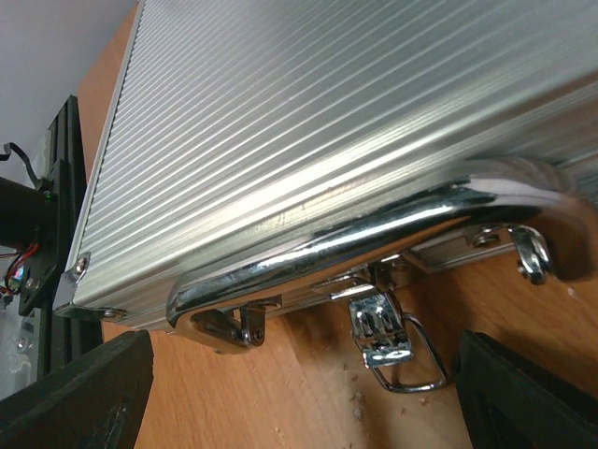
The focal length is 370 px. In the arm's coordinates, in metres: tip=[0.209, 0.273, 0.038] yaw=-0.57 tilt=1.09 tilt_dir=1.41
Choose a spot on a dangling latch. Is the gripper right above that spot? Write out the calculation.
Dangling latch: pixel (385, 329)
Going straight down, the gripper lands at: (361, 367)
Gap right in the image ≈ 0.019 m
Gap up in the image ≈ 0.005 m
Image right, in the arm's axes = (cos(yaw), sin(yaw)) = (cos(-0.57), sin(-0.57)) = (0.842, -0.540)
Image up, in the arm's axes = (-sin(yaw), cos(yaw)) = (0.540, 0.842)
Move = gap right × image right + gap up × image up = 0.019 × (0.842, -0.540) + 0.005 × (0.540, 0.842) = (0.019, -0.006) m
New position = tip + move = (0.209, 0.273) + (0.019, -0.006) = (0.228, 0.267) m
Length of the move = √(0.019² + (-0.006)²) = 0.01992 m
Lined up (within 0.02 m)? 0.01992 < 0.02, so yes
